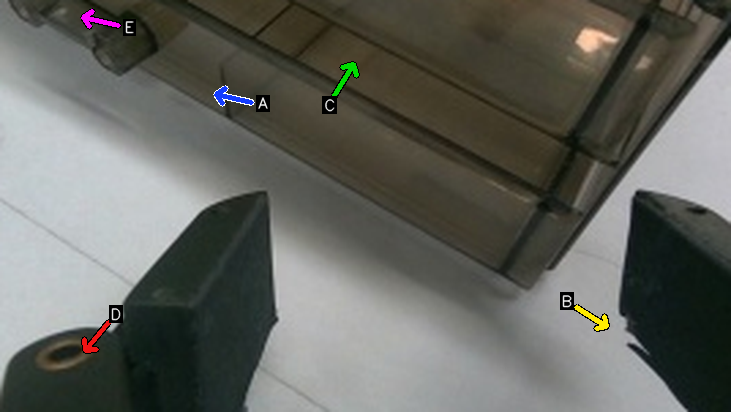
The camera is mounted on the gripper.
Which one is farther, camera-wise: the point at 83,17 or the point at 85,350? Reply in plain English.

Between the point at 83,17 and the point at 85,350, the greater distance from the camera belongs to the point at 83,17.

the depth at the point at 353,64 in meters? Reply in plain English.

Along the camera's viewing axis, the point at 353,64 is 0.116m out.

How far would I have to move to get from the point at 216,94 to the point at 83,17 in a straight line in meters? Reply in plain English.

The distance separating the point at 216,94 and the point at 83,17 is roughly 0.033m.

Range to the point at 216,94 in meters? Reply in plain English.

Seen from the camera, the point at 216,94 lies at a depth of 0.139m.

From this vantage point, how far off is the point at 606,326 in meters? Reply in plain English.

The camera sees the point at 606,326 at a depth of 0.127m.

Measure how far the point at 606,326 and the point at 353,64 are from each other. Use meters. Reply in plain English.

The Euclidean distance from the point at 606,326 to the point at 353,64 measures 0.078m.

